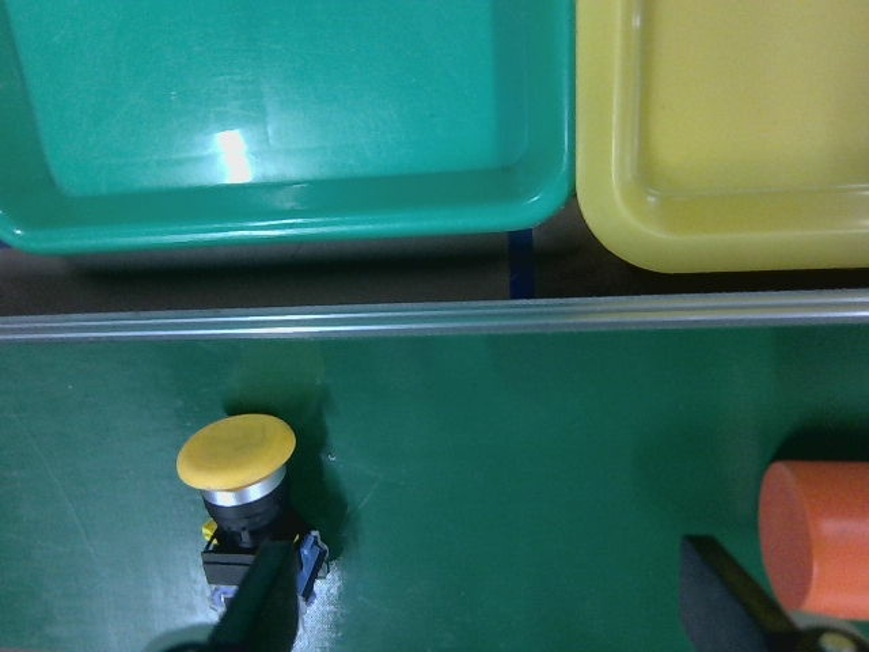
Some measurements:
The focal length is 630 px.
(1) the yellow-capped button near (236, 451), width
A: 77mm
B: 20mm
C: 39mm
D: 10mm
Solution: C
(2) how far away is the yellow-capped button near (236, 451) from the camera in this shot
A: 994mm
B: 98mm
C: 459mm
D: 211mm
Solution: D
